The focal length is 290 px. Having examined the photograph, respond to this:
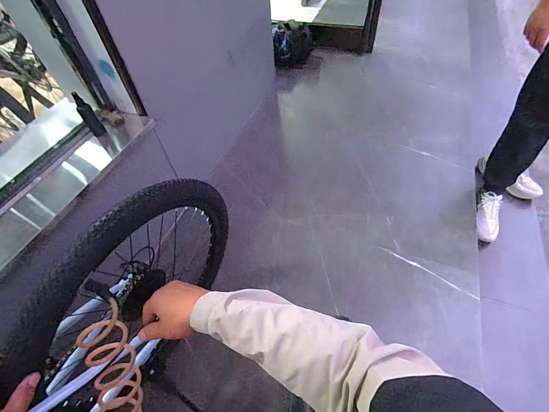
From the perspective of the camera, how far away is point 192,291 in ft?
1.45

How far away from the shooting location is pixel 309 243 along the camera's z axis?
1.08 meters

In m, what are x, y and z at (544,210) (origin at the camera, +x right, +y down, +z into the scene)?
(1.352, 0.023, 1.454)

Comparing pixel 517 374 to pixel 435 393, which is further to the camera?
pixel 517 374

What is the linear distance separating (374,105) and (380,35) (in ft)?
2.74

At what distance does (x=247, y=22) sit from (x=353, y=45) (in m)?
0.82

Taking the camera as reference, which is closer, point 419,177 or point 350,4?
point 419,177

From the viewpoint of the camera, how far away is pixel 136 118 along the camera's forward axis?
0.92 metres

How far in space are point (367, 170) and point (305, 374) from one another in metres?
1.09

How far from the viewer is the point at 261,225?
1145 mm

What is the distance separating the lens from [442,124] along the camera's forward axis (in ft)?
4.64

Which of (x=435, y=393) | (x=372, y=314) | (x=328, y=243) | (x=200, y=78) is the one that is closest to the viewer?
(x=435, y=393)

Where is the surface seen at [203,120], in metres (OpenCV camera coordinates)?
(-0.310, -0.375, 1.272)

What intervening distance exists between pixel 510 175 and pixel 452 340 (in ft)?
2.33

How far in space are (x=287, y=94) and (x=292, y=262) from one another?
3.540ft

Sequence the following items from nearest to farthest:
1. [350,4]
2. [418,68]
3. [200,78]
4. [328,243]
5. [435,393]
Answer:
[435,393]
[328,243]
[200,78]
[418,68]
[350,4]

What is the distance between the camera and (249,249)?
108.3 cm

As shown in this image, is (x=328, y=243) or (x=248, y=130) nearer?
(x=328, y=243)

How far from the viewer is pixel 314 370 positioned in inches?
13.55

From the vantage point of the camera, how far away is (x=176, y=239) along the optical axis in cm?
68.3

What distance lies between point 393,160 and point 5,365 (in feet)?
4.43

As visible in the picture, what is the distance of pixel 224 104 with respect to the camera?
4.490 feet

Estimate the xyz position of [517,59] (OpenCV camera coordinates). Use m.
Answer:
(1.757, -1.061, 2.104)
